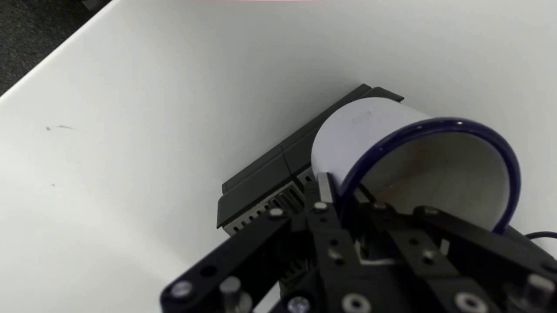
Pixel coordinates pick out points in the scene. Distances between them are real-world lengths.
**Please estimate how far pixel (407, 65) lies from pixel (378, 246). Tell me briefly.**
Just about 0.218 metres.

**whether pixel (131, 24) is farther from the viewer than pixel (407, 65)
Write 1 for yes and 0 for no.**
0

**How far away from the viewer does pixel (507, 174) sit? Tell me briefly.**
Estimated at 0.157 metres.

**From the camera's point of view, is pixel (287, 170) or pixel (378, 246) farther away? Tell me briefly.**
pixel (287, 170)

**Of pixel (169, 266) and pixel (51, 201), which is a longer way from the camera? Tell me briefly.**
Pixel (169, 266) is farther.

